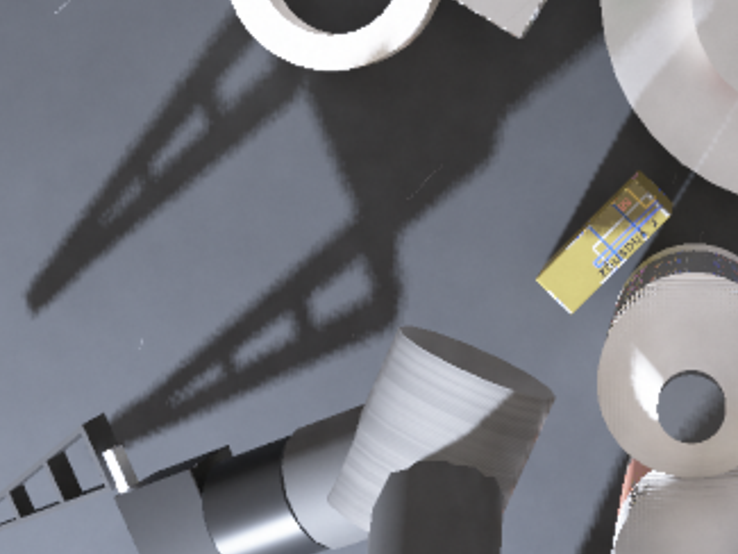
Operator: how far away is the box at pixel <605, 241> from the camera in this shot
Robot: I'd estimate 4.6 feet.
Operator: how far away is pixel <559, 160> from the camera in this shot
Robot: I'd estimate 4.9 feet.
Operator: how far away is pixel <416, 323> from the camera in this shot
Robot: I'd estimate 4.9 feet.
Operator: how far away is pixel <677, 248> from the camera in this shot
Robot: I'd estimate 4.8 feet.
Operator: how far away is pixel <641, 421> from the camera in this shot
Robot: I'd estimate 4.0 feet.
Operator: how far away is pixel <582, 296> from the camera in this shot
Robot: I'd estimate 4.6 feet.
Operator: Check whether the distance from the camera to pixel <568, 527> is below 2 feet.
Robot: nope
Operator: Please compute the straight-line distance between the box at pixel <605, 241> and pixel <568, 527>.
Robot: Somewhere around 0.6 feet.
